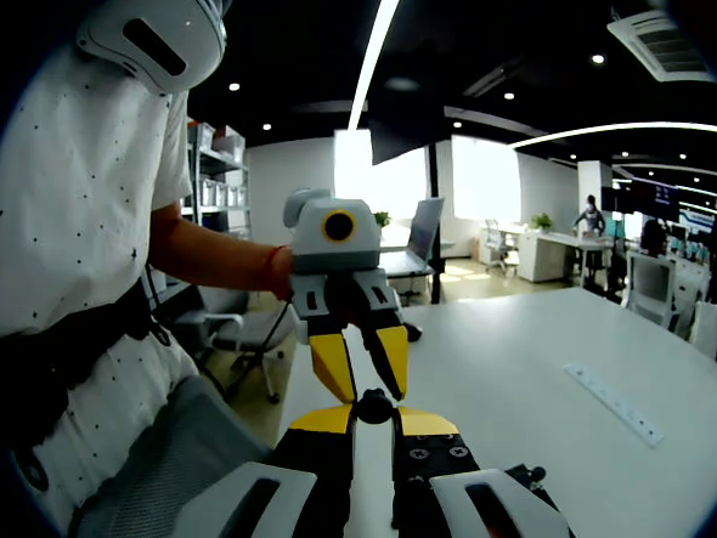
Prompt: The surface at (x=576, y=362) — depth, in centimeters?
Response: 40.8 cm

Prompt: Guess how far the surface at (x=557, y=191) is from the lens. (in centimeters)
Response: 455.9 cm

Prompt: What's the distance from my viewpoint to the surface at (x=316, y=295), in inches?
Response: 8.3 in

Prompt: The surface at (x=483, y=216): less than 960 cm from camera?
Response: Yes

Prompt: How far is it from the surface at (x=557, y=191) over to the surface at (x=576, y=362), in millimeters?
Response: 6235 mm

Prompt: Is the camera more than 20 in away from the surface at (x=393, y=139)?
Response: Yes

